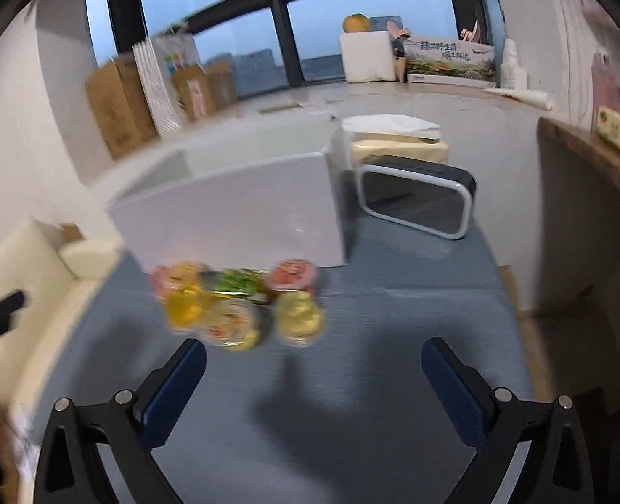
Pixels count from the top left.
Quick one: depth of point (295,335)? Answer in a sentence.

Along the camera's viewing axis, point (295,335) is 20.1 centimetres out.

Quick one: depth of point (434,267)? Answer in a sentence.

Along the camera's viewing axis, point (434,267) is 23.3 centimetres out.

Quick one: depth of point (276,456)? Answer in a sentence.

Along the camera's viewing axis, point (276,456) is 13.2 centimetres out.

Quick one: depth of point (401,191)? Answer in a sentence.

Along the camera's viewing axis, point (401,191) is 26.7 centimetres out.

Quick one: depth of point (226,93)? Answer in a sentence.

Along the camera's viewing axis, point (226,93) is 82.0 centimetres out.

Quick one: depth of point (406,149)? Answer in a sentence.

Along the camera's viewing axis, point (406,149) is 29.9 centimetres out.

